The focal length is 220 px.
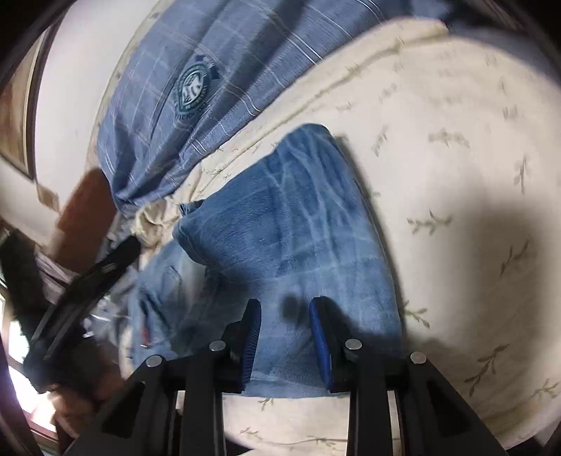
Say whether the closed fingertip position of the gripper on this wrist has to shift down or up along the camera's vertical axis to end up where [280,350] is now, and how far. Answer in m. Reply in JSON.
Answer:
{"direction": "down", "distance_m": 0.026}

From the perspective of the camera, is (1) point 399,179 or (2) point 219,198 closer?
(1) point 399,179

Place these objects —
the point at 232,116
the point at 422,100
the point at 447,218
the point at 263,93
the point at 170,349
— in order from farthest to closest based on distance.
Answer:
the point at 232,116
the point at 263,93
the point at 170,349
the point at 422,100
the point at 447,218

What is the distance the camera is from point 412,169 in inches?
4.06

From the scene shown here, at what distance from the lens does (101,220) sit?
78.8cm

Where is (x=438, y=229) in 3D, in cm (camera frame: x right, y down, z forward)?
(7.5, -0.9, 8.5)

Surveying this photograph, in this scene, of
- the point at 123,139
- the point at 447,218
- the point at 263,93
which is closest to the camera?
the point at 447,218

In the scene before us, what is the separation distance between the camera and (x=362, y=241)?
0.108m

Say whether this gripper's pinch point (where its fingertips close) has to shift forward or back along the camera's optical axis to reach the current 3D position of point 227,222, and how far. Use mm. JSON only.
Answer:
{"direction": "forward", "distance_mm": 30}

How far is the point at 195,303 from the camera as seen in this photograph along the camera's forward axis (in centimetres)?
20.5

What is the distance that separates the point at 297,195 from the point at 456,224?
9.9cm

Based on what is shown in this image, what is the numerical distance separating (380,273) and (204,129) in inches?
18.33

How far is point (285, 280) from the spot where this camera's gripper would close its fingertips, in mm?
19

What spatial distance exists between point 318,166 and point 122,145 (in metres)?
0.665

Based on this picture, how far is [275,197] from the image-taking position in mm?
148

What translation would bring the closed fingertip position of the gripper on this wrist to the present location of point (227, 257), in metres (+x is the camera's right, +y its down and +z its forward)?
(-0.043, -0.029, 0.031)

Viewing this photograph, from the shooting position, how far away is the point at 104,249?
58.7 centimetres

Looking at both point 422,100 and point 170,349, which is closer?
point 422,100

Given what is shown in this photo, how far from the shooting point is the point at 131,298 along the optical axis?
1.057 feet

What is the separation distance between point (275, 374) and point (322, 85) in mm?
317

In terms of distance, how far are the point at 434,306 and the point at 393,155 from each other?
9.4cm

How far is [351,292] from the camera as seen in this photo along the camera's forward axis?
0.337 ft

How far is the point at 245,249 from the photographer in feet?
0.503

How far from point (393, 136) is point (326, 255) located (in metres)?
0.095

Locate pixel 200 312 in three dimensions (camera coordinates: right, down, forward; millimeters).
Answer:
(-81, 63, 194)

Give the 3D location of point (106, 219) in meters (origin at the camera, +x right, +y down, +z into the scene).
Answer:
(-0.895, -0.144, 0.808)

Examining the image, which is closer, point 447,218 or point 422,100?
point 447,218
